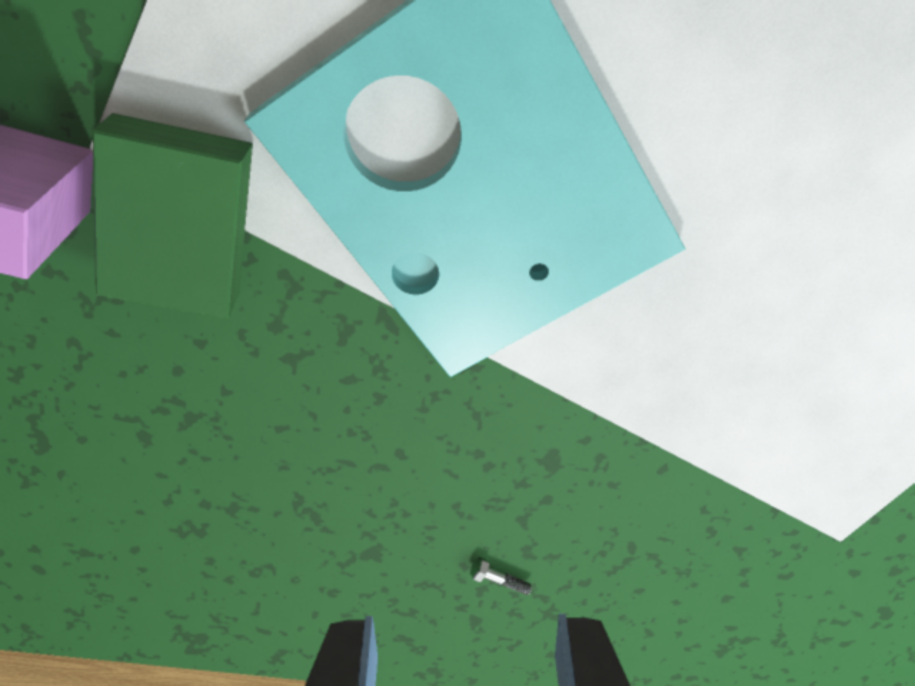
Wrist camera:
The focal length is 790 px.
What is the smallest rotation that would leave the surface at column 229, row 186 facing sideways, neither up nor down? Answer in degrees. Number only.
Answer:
88
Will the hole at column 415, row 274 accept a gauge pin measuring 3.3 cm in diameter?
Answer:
No
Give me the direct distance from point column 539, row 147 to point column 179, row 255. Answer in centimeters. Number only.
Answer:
12.2
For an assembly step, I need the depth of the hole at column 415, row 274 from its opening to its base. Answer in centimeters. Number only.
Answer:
0.6
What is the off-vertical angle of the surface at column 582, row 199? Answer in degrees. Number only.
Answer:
90
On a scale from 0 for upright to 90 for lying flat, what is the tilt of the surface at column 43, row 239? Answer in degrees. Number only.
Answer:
0
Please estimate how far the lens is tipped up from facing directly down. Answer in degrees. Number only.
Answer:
33
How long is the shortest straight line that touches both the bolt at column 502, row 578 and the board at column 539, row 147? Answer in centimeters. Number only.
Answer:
10.8
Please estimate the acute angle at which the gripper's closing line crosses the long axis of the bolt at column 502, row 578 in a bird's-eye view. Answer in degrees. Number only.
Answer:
32
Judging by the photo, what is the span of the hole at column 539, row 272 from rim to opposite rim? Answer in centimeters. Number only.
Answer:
0.7
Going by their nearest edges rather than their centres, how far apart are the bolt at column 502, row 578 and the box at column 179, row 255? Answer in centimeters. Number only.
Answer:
16.6
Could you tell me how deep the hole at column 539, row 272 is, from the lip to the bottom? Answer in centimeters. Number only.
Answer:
0.7
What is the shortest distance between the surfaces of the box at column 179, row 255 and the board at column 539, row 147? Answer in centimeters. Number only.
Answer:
0.5
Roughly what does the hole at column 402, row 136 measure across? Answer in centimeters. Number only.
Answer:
3.7
